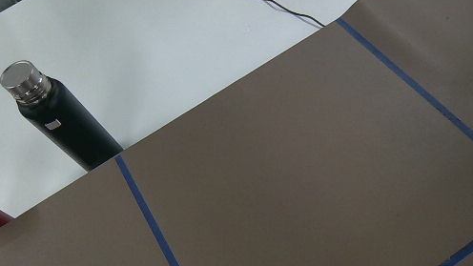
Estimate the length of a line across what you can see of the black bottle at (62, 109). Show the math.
True size: about 6.3 cm
Endpoints: (42, 130), (74, 98)
Size in pixels = sqrt((74 - 42)^2 + (130 - 98)^2) = 45 px
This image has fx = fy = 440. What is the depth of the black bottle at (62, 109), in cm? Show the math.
Depth = focal length * true size / size in pixels = 440 * 6.3 / 45 = 61.6 cm
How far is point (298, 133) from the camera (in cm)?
61.3
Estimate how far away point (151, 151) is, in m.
0.64
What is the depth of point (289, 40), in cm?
84.2
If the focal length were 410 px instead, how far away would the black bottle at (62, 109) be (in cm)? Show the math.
Depth = focal length * true size / size in pixels = 410 * 6.3 / 45 = 57.4 cm
